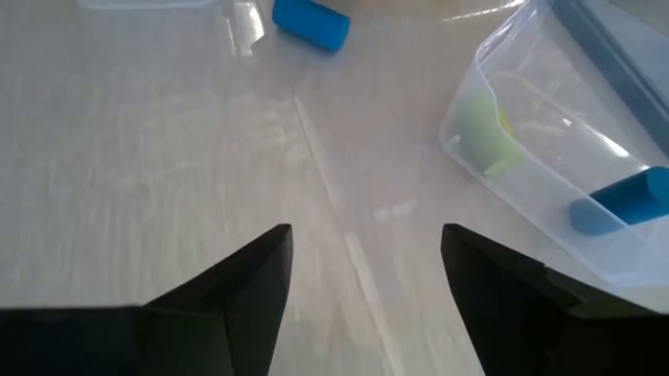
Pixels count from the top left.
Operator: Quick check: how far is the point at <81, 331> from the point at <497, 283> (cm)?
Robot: 7.6
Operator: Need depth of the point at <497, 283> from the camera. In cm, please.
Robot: 7.7
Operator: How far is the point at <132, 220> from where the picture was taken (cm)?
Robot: 22.0
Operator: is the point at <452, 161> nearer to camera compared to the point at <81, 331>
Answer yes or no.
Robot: no
